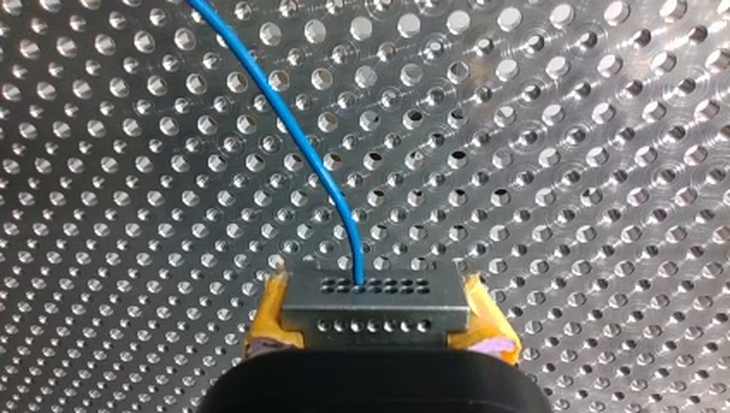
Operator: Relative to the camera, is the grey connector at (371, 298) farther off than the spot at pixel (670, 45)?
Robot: No
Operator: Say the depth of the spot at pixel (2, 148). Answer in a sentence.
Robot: Looking through the camera, the spot at pixel (2, 148) is about 27.8 cm away.
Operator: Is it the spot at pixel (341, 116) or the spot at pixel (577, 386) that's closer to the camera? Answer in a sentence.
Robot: In the depth comparison of the spot at pixel (341, 116) and the spot at pixel (577, 386), the closer one is the spot at pixel (341, 116).
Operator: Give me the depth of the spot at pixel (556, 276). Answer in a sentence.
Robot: Seen from the camera, the spot at pixel (556, 276) lies at a depth of 26.6 cm.
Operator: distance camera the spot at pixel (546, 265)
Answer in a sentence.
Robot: In this image, the depth of the spot at pixel (546, 265) is roughly 26.5 cm.
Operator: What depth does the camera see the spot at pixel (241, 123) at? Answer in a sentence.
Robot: The spot at pixel (241, 123) lies at roughly 25.1 cm from the camera.
